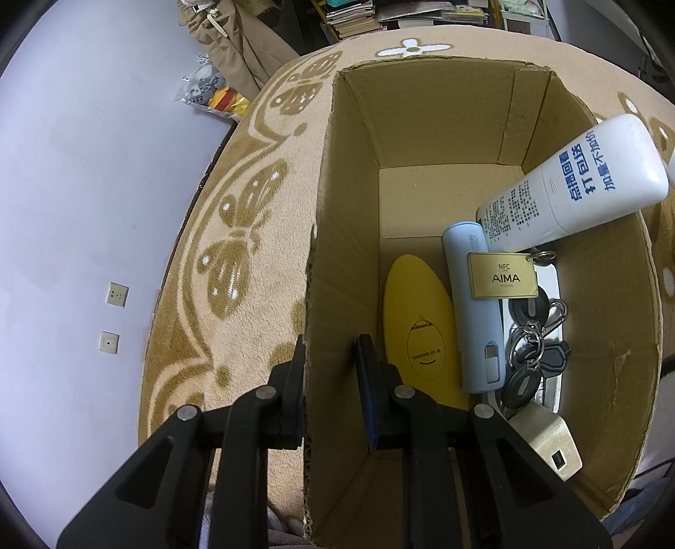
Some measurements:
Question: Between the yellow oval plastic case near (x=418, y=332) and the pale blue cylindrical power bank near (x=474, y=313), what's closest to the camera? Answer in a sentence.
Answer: In the depth comparison of the yellow oval plastic case near (x=418, y=332) and the pale blue cylindrical power bank near (x=474, y=313), the closer one is the pale blue cylindrical power bank.

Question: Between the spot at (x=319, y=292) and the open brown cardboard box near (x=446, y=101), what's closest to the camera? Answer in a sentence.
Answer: In the depth comparison of the spot at (x=319, y=292) and the open brown cardboard box near (x=446, y=101), the closer one is the spot at (x=319, y=292).

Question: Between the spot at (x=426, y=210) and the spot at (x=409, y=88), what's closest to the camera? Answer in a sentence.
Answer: In the depth comparison of the spot at (x=426, y=210) and the spot at (x=409, y=88), the closer one is the spot at (x=409, y=88).

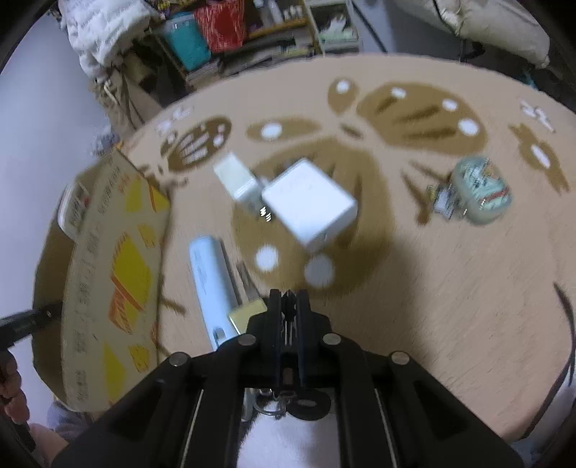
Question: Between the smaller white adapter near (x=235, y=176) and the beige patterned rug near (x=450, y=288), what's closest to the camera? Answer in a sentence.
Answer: In the depth comparison of the smaller white adapter near (x=235, y=176) and the beige patterned rug near (x=450, y=288), the closer one is the beige patterned rug.

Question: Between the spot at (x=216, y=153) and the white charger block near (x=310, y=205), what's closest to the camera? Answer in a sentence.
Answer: In the depth comparison of the spot at (x=216, y=153) and the white charger block near (x=310, y=205), the closer one is the white charger block near (x=310, y=205).

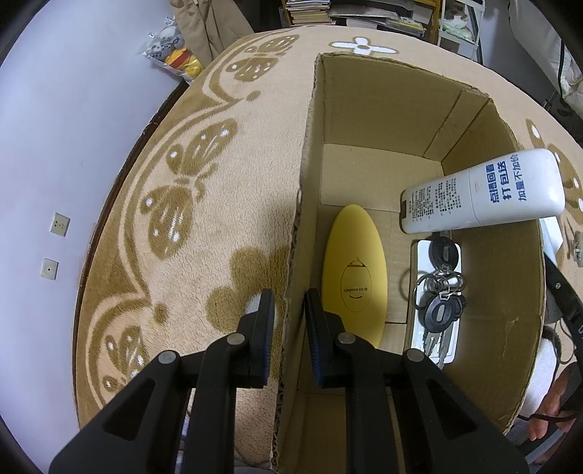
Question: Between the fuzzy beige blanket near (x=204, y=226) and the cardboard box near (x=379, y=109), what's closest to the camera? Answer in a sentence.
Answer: In the depth comparison of the fuzzy beige blanket near (x=204, y=226) and the cardboard box near (x=379, y=109), the closer one is the cardboard box.

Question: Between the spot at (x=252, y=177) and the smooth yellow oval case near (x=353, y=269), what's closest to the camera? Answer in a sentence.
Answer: In the depth comparison of the spot at (x=252, y=177) and the smooth yellow oval case near (x=353, y=269), the closer one is the smooth yellow oval case near (x=353, y=269).

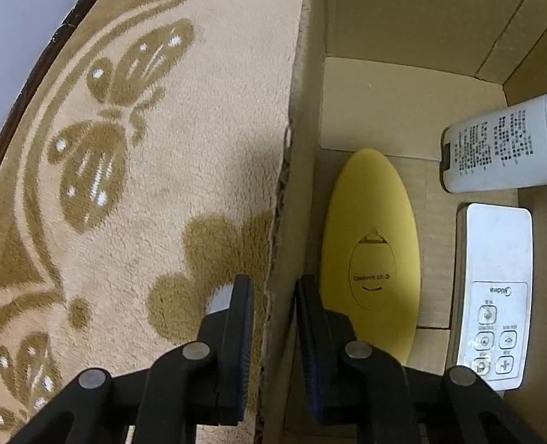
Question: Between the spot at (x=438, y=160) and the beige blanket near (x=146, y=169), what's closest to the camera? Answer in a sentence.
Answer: In the depth comparison of the spot at (x=438, y=160) and the beige blanket near (x=146, y=169), the closer one is the spot at (x=438, y=160).

